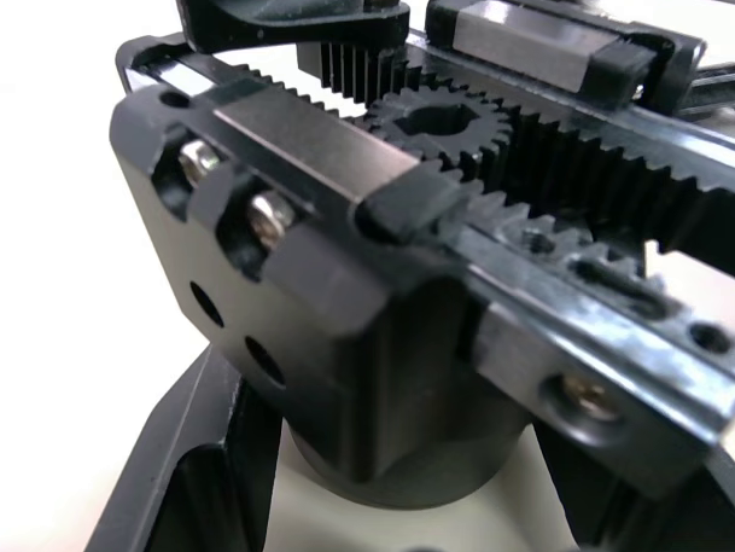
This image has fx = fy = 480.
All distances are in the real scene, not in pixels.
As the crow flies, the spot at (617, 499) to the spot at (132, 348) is 10 centimeters.
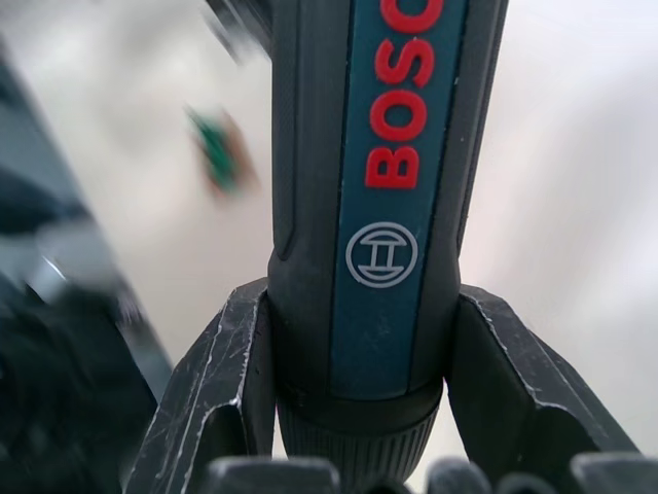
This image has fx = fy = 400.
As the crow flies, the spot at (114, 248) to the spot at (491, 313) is 26 centimeters.
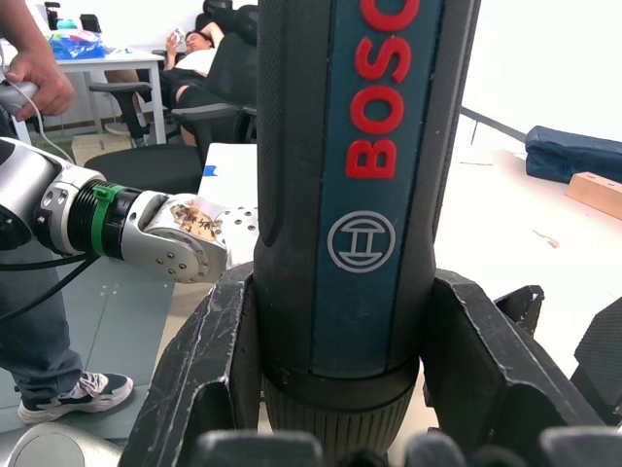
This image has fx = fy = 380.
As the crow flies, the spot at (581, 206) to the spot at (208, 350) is 61 centimeters.
